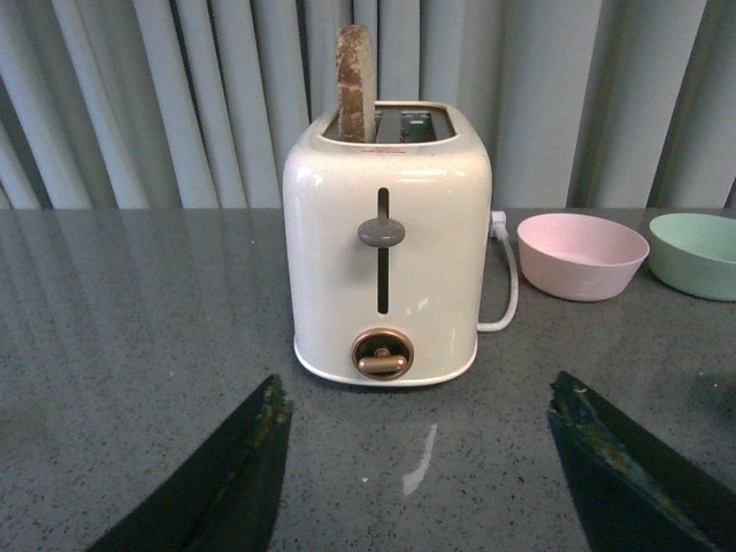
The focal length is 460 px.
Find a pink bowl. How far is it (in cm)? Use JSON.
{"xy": [596, 250], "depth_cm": 47.6}
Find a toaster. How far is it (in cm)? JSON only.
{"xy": [386, 215], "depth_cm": 24.6}
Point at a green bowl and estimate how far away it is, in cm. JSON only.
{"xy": [698, 242], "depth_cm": 48.2}
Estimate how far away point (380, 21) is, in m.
0.520
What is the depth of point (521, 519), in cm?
23.7
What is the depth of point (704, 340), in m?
0.368
